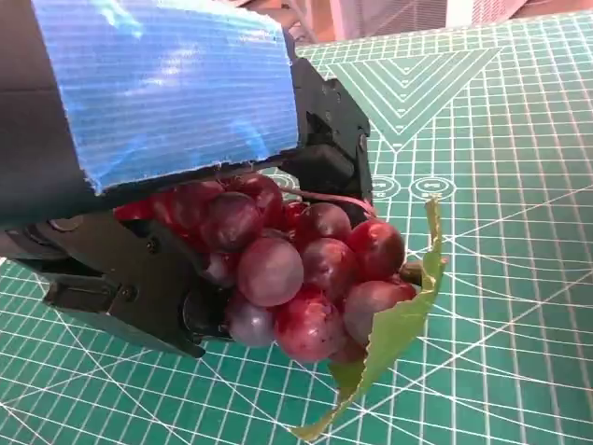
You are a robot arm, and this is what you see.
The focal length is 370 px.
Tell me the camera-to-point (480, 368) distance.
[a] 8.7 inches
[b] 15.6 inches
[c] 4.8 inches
c
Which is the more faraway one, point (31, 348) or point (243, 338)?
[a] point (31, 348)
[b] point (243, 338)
a
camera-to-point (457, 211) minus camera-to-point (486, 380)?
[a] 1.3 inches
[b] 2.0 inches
b
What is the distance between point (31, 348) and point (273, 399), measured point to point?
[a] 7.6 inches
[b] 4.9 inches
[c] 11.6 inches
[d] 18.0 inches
b
